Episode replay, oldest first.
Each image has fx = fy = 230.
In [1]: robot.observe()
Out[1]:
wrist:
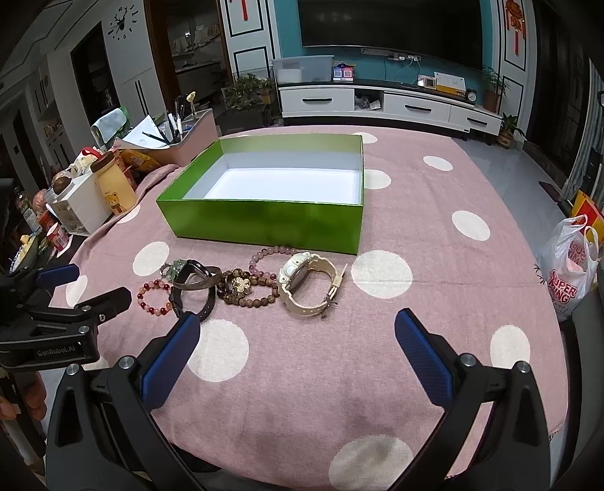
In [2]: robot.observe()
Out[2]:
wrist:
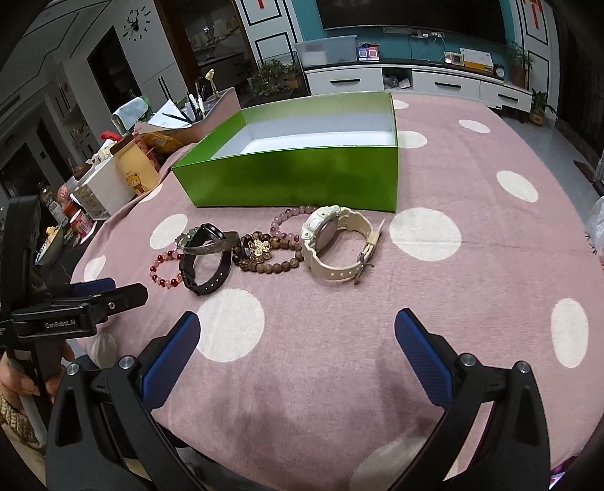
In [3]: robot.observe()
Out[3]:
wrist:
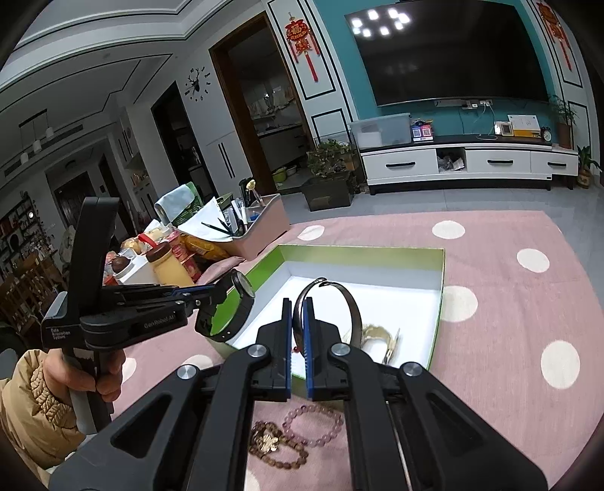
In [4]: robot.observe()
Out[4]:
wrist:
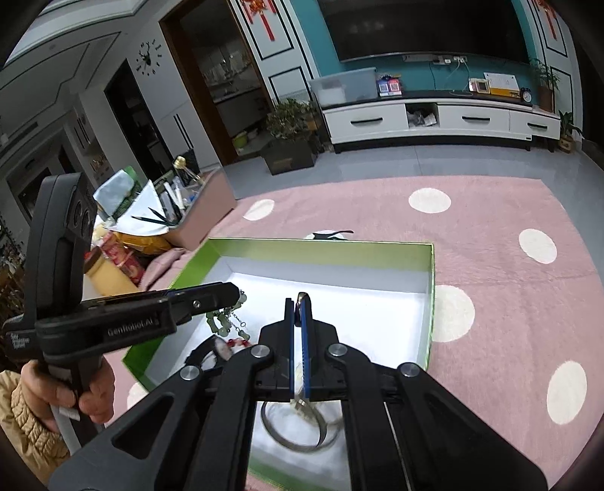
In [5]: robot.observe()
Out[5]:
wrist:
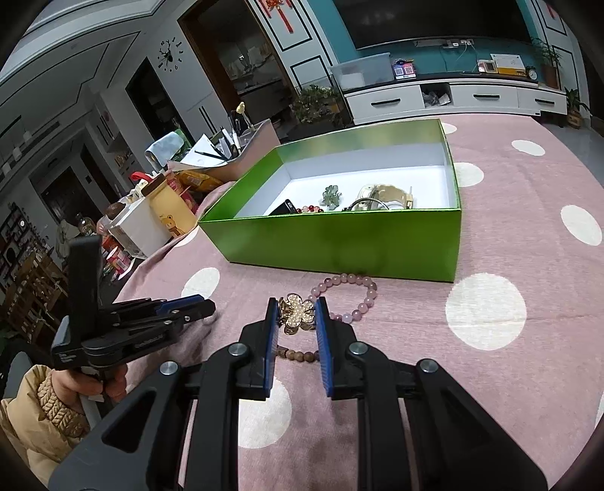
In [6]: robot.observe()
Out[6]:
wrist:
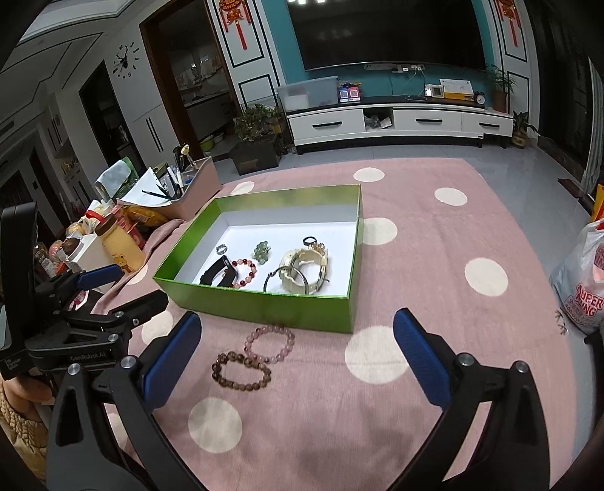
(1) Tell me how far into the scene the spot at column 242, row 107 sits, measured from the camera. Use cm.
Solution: 193.1 centimetres
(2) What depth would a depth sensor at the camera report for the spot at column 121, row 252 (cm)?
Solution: 40.6 centimetres
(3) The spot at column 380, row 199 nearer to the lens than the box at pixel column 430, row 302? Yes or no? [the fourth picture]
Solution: no
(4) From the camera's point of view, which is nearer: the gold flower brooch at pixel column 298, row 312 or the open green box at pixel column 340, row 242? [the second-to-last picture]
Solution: the gold flower brooch
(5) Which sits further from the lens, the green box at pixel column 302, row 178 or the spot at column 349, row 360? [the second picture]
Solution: the green box at pixel column 302, row 178
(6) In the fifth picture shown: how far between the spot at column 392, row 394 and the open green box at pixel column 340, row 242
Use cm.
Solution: 13.9 centimetres
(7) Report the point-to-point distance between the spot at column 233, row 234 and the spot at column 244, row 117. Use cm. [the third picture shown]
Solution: 252.2 centimetres
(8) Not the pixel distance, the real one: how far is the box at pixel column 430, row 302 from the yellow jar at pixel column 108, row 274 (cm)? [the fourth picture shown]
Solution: 48.4 centimetres
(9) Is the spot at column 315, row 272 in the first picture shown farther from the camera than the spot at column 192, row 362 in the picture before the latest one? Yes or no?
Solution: yes
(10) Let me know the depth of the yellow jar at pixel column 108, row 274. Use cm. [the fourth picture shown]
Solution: 32.2 centimetres
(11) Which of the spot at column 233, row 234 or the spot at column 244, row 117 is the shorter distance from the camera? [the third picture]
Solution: the spot at column 233, row 234
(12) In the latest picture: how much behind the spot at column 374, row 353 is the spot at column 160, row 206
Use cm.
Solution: 26.9 centimetres
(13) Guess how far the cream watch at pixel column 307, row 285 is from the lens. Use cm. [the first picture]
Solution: 25.3 centimetres
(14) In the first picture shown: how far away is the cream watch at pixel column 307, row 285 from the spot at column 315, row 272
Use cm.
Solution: 2.0 centimetres
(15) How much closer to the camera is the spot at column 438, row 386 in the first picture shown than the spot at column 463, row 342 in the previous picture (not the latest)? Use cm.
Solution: 6.2 centimetres
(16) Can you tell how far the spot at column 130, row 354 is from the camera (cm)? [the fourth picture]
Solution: 18.9 centimetres
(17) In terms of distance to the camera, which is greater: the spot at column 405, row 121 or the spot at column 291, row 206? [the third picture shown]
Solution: the spot at column 291, row 206
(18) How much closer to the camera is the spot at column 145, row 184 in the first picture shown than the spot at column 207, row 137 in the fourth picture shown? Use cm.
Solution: 189.0 centimetres
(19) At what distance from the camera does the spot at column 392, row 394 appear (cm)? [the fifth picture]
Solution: 5.2 centimetres
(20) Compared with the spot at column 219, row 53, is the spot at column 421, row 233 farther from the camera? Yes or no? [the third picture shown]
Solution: no
